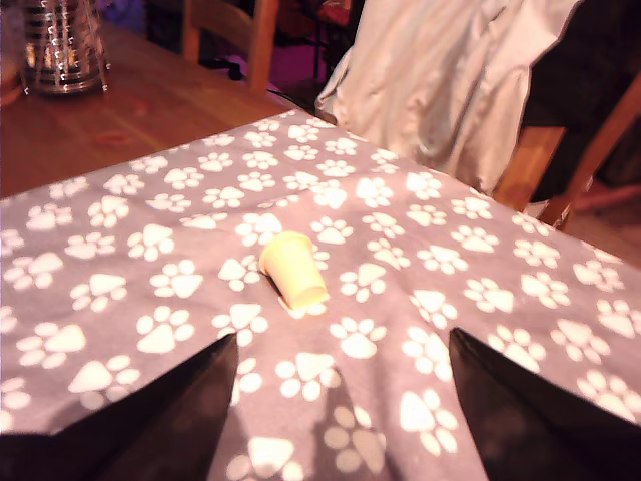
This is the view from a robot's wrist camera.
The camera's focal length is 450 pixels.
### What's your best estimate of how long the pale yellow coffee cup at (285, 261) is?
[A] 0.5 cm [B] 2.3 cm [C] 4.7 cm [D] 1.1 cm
[C]

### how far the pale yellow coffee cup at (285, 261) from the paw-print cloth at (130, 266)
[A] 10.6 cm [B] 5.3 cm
[A]

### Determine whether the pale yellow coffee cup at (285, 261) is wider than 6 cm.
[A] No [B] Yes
[A]

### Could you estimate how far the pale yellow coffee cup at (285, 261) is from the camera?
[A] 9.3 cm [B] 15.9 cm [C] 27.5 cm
[C]

